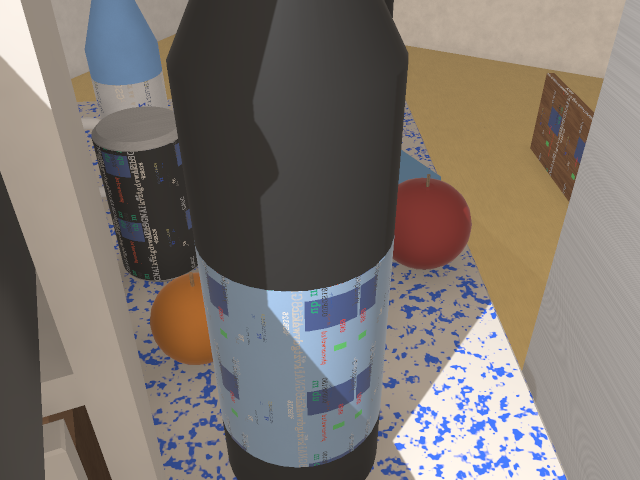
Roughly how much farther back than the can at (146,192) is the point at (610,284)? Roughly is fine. about 376 millimeters
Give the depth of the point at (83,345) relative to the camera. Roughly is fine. about 166 millimeters
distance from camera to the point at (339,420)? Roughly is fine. about 287 millimeters
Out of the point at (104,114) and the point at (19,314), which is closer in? the point at (19,314)
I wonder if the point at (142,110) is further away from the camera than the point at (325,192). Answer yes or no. yes
